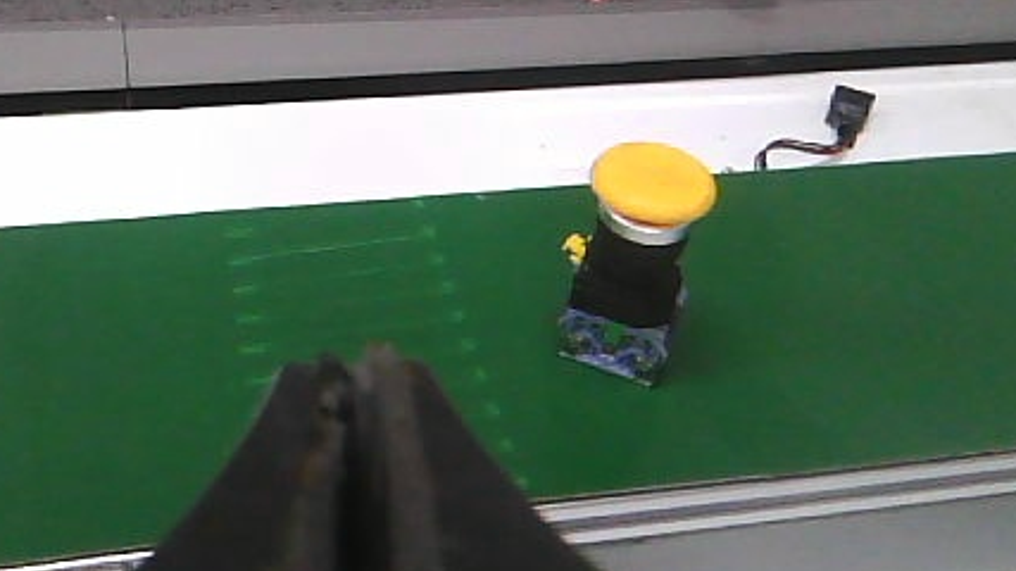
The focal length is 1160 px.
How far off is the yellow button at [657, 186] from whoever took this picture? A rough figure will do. 14in
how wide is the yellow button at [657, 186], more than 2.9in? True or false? false
